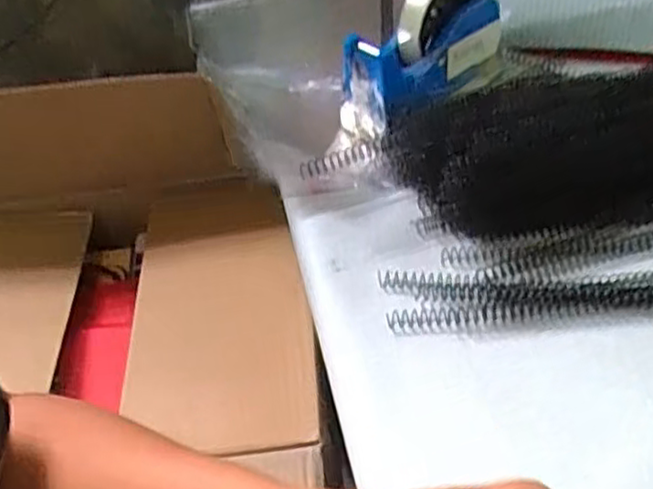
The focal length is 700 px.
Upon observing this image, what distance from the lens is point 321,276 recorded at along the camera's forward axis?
503mm

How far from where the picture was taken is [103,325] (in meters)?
0.738

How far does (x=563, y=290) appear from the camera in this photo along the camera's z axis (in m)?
0.471

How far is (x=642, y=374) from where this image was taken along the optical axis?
1.384ft

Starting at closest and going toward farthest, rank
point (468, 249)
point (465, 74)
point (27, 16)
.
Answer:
point (468, 249), point (465, 74), point (27, 16)

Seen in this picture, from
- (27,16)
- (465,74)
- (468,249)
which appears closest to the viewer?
(468,249)

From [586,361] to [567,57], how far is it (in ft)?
1.146

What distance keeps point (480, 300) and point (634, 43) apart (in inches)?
12.91

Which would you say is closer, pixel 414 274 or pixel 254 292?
pixel 414 274

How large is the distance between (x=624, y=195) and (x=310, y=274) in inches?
9.20

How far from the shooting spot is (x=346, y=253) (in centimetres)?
51.9

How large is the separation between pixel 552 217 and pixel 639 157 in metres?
0.074

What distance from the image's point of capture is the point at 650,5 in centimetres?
61.8

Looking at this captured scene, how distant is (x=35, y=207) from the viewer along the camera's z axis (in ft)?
2.593

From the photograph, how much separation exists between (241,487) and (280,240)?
0.435 meters

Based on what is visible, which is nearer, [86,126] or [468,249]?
[468,249]

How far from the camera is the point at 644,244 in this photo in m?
0.496

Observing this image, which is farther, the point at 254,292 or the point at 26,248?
the point at 26,248

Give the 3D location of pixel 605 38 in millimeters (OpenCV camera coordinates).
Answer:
(260, -191, 646)

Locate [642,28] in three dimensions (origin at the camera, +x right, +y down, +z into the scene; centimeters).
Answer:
(28.6, -19.5, 62.7)

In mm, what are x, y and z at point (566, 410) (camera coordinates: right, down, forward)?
(142, 98, 412)

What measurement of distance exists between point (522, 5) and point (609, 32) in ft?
0.273

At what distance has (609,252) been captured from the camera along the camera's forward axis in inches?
19.49
